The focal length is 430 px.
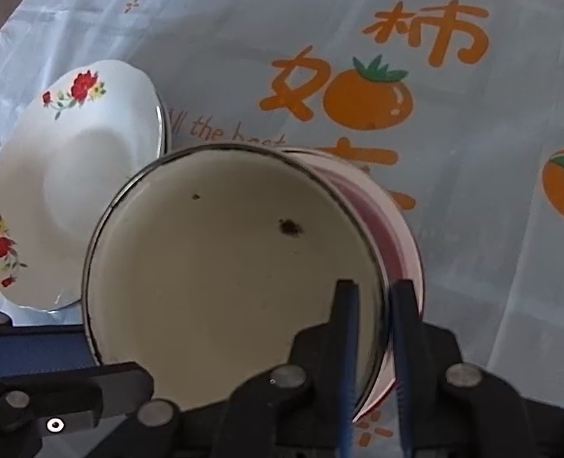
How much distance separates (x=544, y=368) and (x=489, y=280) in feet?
0.182

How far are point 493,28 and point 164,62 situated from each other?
253mm

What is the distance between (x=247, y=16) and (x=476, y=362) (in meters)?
0.294

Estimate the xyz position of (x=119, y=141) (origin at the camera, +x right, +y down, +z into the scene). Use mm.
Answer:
(-116, -58, 282)

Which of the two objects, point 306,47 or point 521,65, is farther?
point 306,47

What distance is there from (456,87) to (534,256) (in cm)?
11.6

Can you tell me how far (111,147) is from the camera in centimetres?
28.3

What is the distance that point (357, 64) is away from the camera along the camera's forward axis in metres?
0.265

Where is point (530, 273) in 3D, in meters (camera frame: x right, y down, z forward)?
(0.127, 0.026, 0.194)

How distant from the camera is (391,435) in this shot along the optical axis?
19.2cm

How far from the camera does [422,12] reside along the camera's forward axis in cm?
26.5

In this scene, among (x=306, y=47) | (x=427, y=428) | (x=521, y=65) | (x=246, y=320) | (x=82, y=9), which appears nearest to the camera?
(x=427, y=428)

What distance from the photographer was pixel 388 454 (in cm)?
18.9

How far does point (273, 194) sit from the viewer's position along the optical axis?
0.499 feet

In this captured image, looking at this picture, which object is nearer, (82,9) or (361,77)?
(361,77)

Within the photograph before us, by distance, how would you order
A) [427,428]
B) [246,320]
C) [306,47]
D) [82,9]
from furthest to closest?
[82,9] > [306,47] > [246,320] > [427,428]

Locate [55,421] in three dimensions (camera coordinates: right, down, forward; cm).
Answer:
(-6.8, 5.6, 10.2)

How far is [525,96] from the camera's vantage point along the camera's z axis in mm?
223

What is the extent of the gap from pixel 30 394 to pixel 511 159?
0.815 feet

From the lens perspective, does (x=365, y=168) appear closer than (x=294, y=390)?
No

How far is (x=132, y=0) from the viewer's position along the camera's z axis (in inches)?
14.68

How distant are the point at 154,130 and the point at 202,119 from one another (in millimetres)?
51

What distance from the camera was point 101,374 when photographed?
0.398 feet
